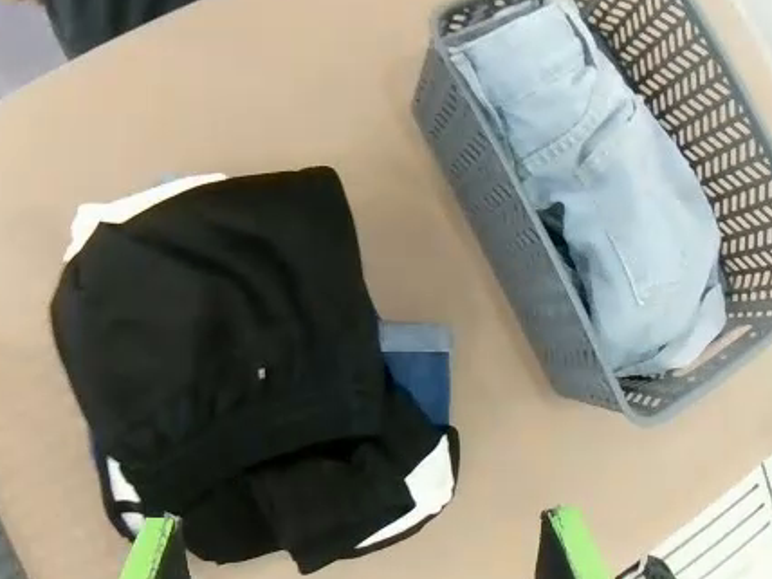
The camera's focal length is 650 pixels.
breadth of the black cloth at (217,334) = 7.4 inches
